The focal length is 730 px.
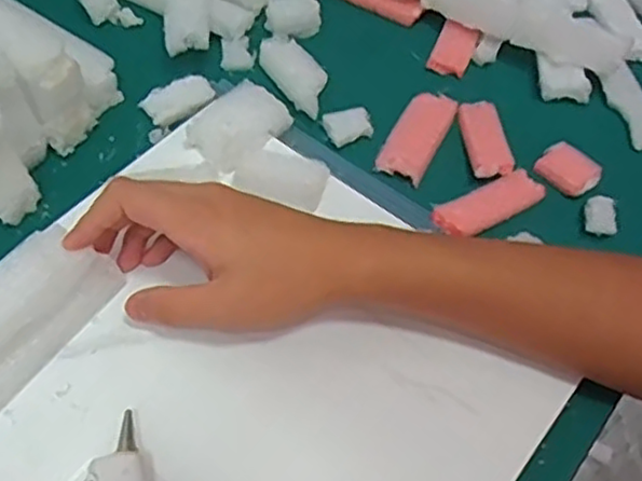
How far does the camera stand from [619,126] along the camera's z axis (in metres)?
0.524

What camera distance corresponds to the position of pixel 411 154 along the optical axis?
0.487 m

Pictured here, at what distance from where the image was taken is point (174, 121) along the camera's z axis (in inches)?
19.75

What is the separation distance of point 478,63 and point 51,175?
0.316 m

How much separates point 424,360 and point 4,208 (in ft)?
0.874

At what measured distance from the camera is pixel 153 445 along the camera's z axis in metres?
0.373

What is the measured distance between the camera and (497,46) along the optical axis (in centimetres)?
54.3

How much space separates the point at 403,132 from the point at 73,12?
0.270m

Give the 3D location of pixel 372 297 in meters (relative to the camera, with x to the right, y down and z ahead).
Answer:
(0.027, 0.030, 0.390)

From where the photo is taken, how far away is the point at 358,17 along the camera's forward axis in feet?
1.890

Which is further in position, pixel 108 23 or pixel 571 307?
pixel 108 23

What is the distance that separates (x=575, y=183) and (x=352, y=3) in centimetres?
23.2

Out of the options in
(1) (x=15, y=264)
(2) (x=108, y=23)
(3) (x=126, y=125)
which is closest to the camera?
(1) (x=15, y=264)

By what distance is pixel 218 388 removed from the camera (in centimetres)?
38.5

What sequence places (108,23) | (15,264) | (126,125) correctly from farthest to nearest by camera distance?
(108,23) → (126,125) → (15,264)

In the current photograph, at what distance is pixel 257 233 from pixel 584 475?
0.932 metres

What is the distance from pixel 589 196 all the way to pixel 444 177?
0.094 metres

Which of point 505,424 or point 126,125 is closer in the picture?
point 505,424

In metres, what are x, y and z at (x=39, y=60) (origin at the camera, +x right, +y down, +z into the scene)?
(-0.162, -0.103, 0.418)

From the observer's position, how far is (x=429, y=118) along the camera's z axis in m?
0.510

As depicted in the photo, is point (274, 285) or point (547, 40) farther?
point (547, 40)

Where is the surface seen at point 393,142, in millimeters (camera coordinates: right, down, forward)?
(49, -66, 497)

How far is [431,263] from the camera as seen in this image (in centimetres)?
38.6
